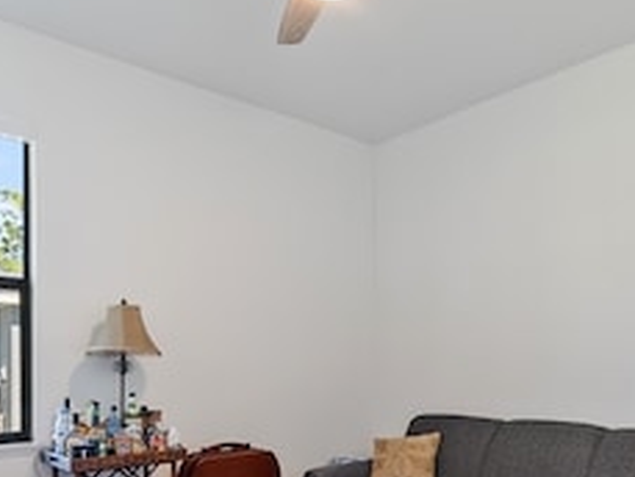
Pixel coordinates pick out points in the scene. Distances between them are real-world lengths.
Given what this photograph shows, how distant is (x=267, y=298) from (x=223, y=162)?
2.88 feet

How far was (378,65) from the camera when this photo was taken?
12.5 ft

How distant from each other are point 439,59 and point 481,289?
1.36 meters

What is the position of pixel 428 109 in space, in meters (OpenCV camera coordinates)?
(0.73, -0.77, 4.42)

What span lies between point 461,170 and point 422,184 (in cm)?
34

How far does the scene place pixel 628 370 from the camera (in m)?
3.25

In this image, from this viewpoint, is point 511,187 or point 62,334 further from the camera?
point 511,187

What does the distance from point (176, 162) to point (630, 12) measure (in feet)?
8.10

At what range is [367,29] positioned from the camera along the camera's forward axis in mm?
3406

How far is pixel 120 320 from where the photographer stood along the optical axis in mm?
3292

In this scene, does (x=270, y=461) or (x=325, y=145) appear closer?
(x=270, y=461)

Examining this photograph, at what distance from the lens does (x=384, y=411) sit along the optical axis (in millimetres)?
4559

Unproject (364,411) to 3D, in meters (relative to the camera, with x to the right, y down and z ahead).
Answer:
(0.35, 1.30, 4.57)

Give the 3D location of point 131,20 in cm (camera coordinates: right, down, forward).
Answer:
(-88, -98, 340)

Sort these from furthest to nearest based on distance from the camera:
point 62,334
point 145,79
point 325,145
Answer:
1. point 325,145
2. point 145,79
3. point 62,334

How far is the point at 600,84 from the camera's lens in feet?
12.0

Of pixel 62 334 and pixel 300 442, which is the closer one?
pixel 62 334

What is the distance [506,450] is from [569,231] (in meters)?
1.28

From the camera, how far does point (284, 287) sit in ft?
14.1

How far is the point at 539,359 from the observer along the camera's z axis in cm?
367

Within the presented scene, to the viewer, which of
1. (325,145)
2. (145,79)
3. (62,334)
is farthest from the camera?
(325,145)

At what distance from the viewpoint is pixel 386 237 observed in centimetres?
482

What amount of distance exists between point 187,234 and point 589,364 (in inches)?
94.7
